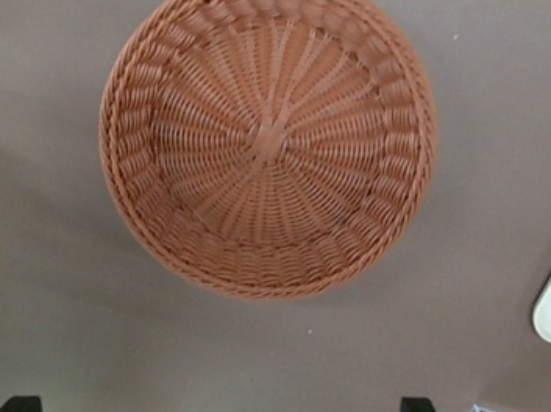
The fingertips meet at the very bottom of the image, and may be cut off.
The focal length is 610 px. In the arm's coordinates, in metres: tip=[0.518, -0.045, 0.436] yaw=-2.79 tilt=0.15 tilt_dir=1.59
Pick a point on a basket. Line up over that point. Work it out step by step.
Basket: pixel (267, 134)
Where the gripper would land: (276, 132)
Gap right in the image ≈ -0.008 m
Gap up in the image ≈ -0.002 m
Image right, in the arm's axes = (cos(yaw), sin(yaw)) = (cos(-2.79), sin(-2.79)) = (-0.939, -0.344)
Image up, in the arm's axes = (-sin(yaw), cos(yaw)) = (0.344, -0.939)
Move = gap right × image right + gap up × image up = -0.008 × (-0.939, -0.344) + (-0.002) × (0.344, -0.939) = (0.007, 0.005) m
Target = tip + move = (0.518, -0.045) + (0.007, 0.005) = (0.525, -0.040) m
Distance to move = √(0.007² + 0.005²) = 0.009 m
Already lined up (within 0.02 m)? 0.009 < 0.02, so yes
